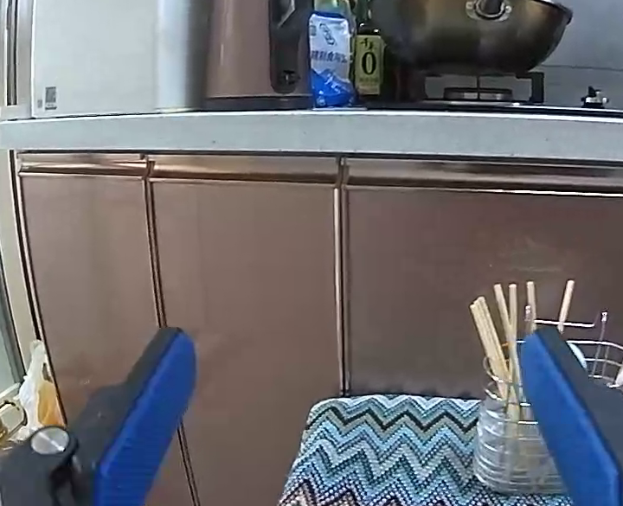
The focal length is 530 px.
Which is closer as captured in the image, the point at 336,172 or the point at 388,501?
the point at 388,501

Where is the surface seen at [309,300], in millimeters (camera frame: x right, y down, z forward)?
(-3, 58, 645)

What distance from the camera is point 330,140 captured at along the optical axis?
57.3cm

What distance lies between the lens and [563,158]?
50.2 cm

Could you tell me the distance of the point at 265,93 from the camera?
63.7cm

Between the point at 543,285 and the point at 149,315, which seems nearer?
the point at 543,285

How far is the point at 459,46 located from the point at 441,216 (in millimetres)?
302

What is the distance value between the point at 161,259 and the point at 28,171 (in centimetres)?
27.1

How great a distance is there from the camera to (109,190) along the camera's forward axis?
2.267 ft

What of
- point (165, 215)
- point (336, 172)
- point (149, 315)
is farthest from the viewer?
point (149, 315)

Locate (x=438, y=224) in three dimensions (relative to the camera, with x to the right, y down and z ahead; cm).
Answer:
(13.8, -3.0, 57.0)

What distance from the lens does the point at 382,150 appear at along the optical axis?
1.834 ft

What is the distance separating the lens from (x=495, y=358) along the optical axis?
45.1 centimetres

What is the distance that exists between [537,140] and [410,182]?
0.145 m

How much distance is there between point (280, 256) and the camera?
639 mm

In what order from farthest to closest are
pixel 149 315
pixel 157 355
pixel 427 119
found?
1. pixel 149 315
2. pixel 427 119
3. pixel 157 355

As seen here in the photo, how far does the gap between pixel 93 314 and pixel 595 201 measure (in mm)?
705

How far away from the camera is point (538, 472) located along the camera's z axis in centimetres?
43.0

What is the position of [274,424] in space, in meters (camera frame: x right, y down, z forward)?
(-0.054, 0.241, 0.721)

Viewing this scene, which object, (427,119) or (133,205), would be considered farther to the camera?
(133,205)

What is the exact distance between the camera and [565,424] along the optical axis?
0.089 m

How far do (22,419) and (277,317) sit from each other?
516 mm

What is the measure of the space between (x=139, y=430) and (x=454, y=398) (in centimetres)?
59.0
